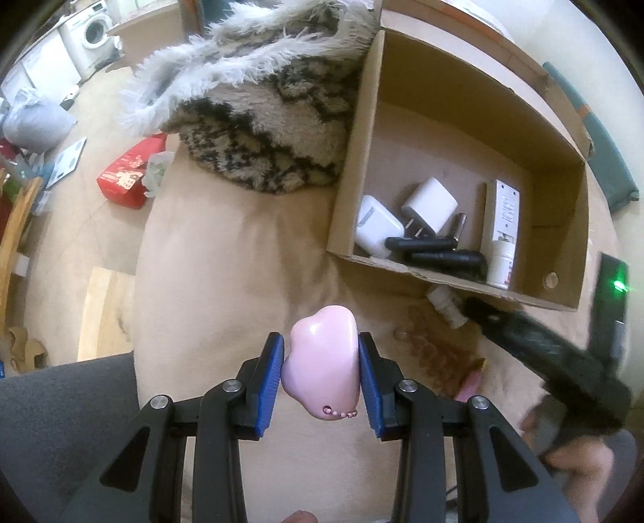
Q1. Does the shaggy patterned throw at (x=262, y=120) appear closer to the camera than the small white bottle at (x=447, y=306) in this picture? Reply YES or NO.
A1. YES

